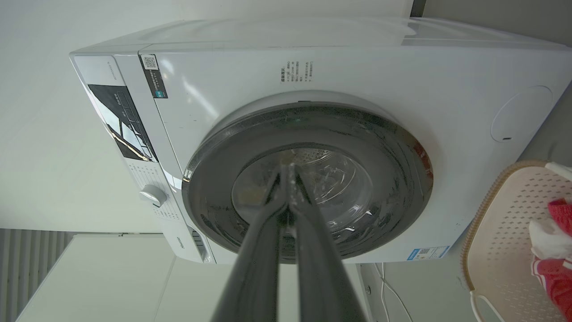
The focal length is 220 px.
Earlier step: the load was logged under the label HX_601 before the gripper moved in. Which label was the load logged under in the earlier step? The load was logged under the label HX_601.
The basket at pixel (505, 218): less than 220 mm from camera? Yes or no? no
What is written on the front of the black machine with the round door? The machine with the round door is white, not black, and the small print on its front is too blurry to read.
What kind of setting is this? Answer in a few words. An indoor laundry area
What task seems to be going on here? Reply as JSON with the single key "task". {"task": "doing laundry"}
